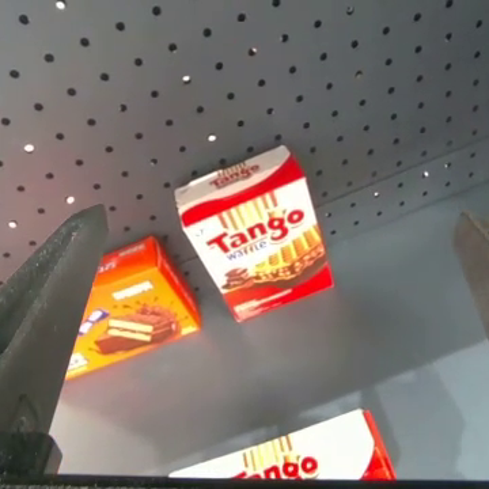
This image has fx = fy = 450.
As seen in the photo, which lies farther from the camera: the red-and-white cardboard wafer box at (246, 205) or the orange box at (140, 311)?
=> the orange box
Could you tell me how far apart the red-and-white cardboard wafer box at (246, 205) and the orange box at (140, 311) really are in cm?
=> 12.5 cm
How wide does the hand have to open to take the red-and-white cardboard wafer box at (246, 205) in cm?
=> 8.8 cm
